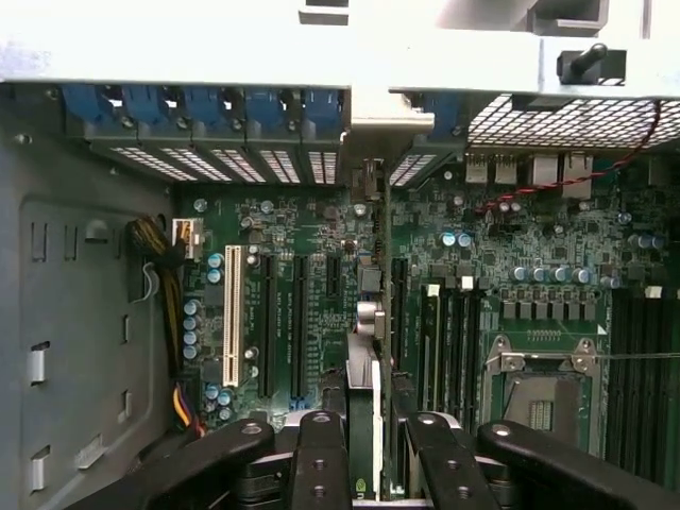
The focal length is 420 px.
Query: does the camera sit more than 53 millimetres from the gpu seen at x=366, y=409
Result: Yes
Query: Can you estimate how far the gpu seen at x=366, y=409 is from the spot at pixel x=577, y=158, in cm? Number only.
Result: 19.5
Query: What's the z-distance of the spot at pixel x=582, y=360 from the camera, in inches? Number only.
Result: 10.4
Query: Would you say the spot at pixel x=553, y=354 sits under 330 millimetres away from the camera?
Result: Yes
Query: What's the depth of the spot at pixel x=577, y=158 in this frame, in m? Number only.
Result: 0.236
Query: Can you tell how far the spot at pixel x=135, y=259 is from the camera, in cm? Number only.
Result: 21.6
